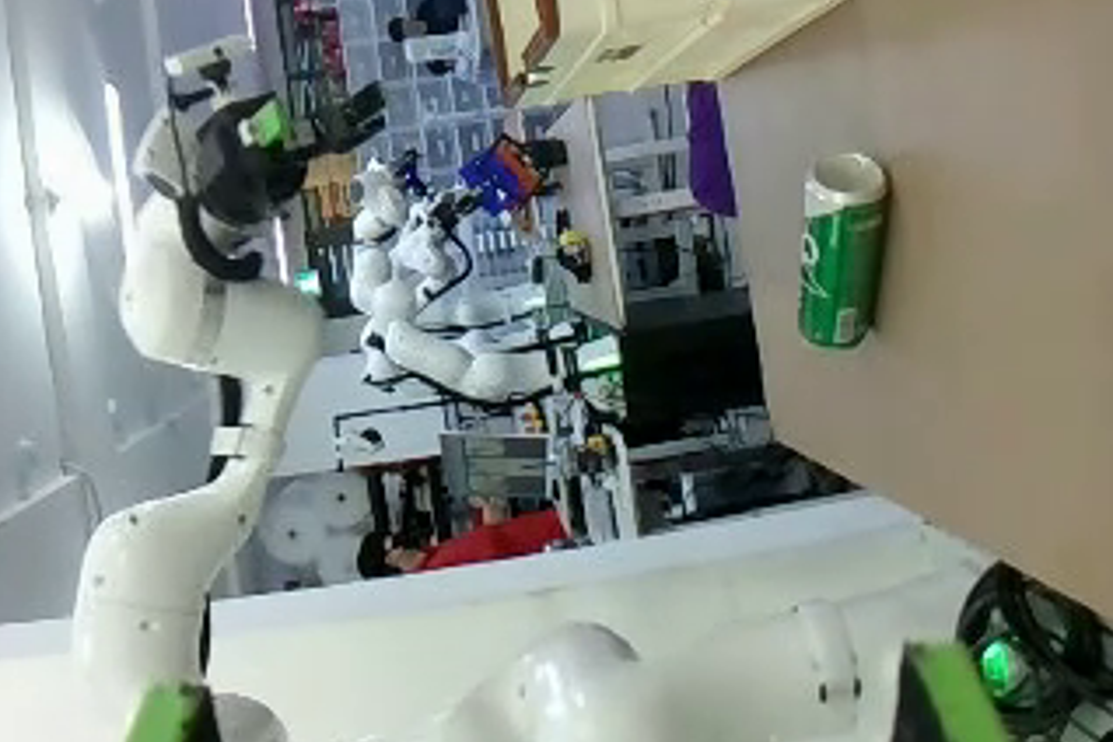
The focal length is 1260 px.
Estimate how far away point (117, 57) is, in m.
4.607
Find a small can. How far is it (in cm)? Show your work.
Position in the image: (845, 257)
Endpoints: (839, 349), (848, 156)
Size in pixels = √((848 − 839)² + (349 − 156)²) = 193 px
True size ≈ 13.3 cm
Distance from the camera = focal length × true size / size in pixels = 1260 × 13.3 / 193 = 86.8 cm
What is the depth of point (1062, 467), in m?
0.591
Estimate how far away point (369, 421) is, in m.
4.834
